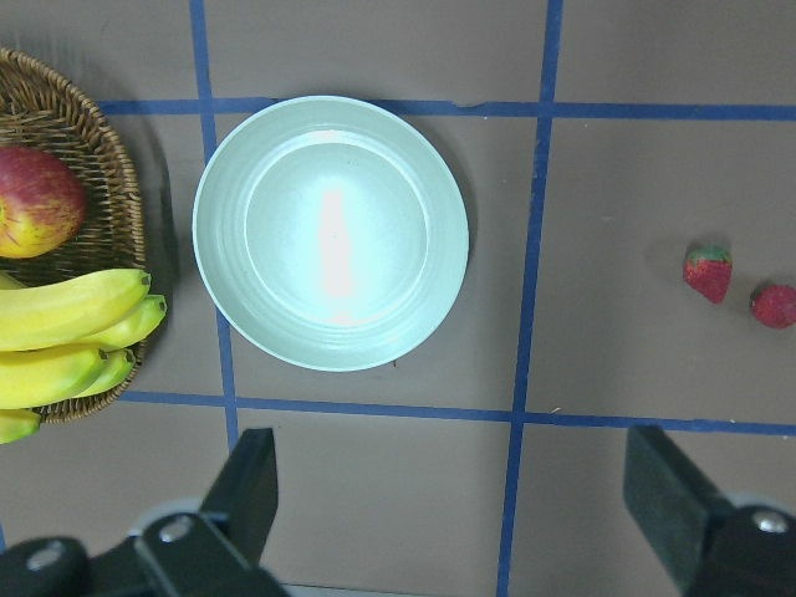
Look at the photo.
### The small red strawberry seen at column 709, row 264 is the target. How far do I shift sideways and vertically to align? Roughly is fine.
188 mm right, 11 mm up

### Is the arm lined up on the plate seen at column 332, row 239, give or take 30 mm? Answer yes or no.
no

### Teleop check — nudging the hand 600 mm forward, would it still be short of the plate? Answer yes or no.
no

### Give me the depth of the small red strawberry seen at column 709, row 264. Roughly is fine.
roughly 395 mm

